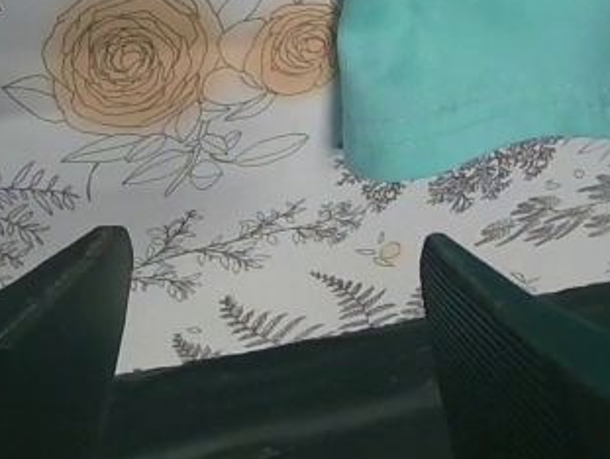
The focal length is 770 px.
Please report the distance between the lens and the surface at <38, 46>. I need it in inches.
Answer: approx. 6.2 in
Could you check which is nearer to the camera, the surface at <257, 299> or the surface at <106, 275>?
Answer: the surface at <106, 275>
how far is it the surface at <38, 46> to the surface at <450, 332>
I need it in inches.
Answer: approx. 4.0 in
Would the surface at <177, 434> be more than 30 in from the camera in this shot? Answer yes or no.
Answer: no
